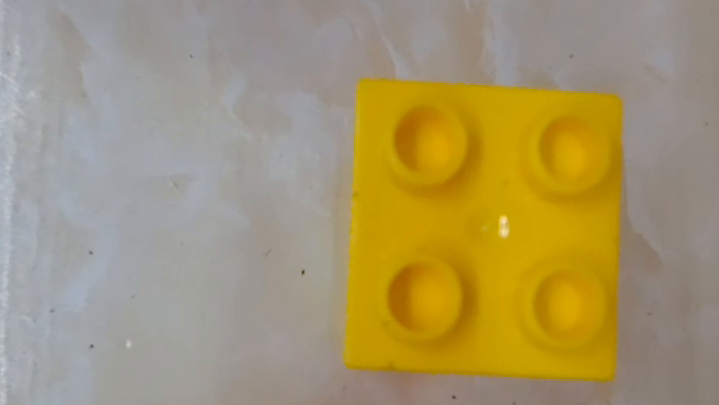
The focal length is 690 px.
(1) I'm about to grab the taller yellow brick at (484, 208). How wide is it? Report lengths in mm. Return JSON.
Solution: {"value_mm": 32}
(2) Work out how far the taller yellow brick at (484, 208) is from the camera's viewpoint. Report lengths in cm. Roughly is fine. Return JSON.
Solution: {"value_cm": 8}
